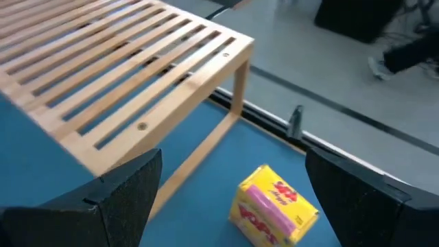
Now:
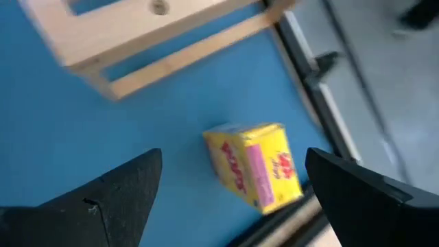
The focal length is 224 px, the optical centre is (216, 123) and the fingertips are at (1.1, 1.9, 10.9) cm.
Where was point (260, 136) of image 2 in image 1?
[252, 178]
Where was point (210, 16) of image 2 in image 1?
[181, 116]
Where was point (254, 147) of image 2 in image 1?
[250, 188]
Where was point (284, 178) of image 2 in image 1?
[291, 202]
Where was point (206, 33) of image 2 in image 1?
[196, 143]
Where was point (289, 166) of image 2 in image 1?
[290, 190]
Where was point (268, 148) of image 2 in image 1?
[262, 184]
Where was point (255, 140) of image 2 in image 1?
[249, 183]
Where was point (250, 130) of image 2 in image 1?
[243, 179]
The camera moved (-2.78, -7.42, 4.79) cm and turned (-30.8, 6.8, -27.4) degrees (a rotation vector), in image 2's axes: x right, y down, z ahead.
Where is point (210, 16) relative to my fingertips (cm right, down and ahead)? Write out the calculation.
Match in image 1: (181, 116)
Lens distortion: small
Without the rotation = (181, 116) rotated by (30.8, -6.8, 27.4) degrees = (186, -46)
Disparity in y = -46 - 16 = -62 px
Pixels from centre = -46 - 123 = -169 px
Depth = (focal length * move down - pixels from centre * move ahead) / disparity = (224 * (-7.42) - (-169) * 4.79) / (-62) = (-1662.08 - (-809.51)) / (-62) = -852.57 / (-62) = 13.8 cm
Right of the camera = (x - centre x) * depth / focal length = (210 - 216) * 13.8 / 224 = -0.4 cm
Down from the camera = (y - centre y) * depth / focal length = (16 - 123) * 13.8 / 224 = -6.6 cm
Offset = (right, down, depth) - fingertips = (-0.4, -6.6, 13.8) - (1.1, 1.9, 10.9) = (-1.5, -8.5, 2.9) cm
If I closed now, would that point be between the fingertips? no
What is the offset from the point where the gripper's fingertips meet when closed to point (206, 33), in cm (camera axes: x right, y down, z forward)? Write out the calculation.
Match in image 1: (196, 143)
Lens distortion: small
Without the rotation = (196, 143) rotated by (30.8, -6.8, 27.4) degrees = (189, -2)
Disparity in y = -2 - 33 = -35 px
Pixels from centre = -2 - 123 = -125 px
Depth = (focal length * move down - pixels from centre * move ahead) / disparity = (224 * (-7.42) - (-125) * 4.79) / (-35) = (-1662.08 - (-598.75)) / (-35) = -1063.33 / (-35) = 30.4 cm
Right of the camera = (x - centre x) * depth / focal length = (206 - 216) * 30.4 / 224 = -1.4 cm
Down from the camera = (y - centre y) * depth / focal length = (33 - 123) * 30.4 / 224 = -12.2 cm
Offset = (right, down, depth) - fingertips = (-1.4, -12.2, 30.4) - (1.1, 1.9, 10.9) = (-2.5, -14.1, 19.5) cm
If I closed now, would that point be between the fingertips? no
